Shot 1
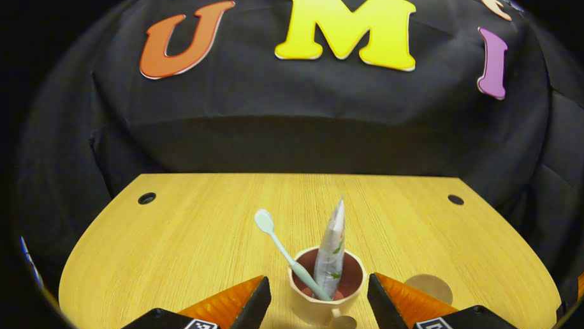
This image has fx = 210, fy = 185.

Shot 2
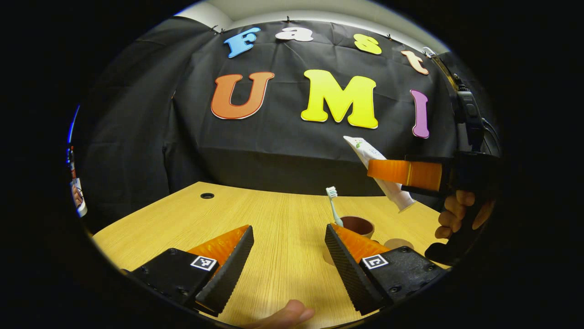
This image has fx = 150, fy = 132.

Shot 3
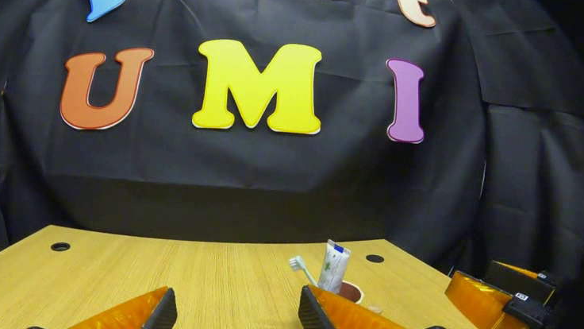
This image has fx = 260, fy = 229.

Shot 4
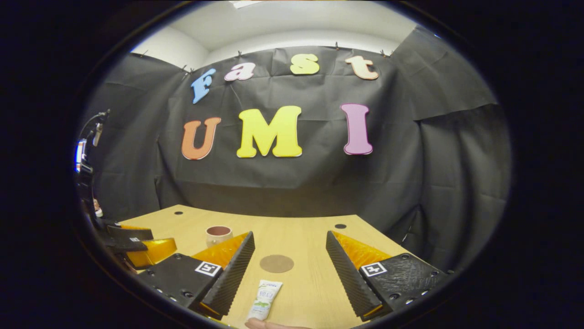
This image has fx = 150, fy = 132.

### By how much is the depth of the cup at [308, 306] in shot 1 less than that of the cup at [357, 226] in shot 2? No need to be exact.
0.11 meters

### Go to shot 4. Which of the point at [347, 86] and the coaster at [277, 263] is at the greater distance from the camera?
the point at [347, 86]

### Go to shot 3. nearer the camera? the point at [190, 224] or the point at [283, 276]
the point at [283, 276]

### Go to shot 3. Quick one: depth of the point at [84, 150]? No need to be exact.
0.50 meters

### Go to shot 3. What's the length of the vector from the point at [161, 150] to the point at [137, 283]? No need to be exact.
0.36 meters

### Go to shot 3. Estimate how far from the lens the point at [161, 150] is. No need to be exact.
0.56 meters

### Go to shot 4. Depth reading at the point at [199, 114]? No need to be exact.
0.80 meters

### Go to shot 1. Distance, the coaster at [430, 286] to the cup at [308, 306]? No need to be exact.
0.22 meters

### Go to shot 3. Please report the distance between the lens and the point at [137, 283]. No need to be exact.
0.37 meters

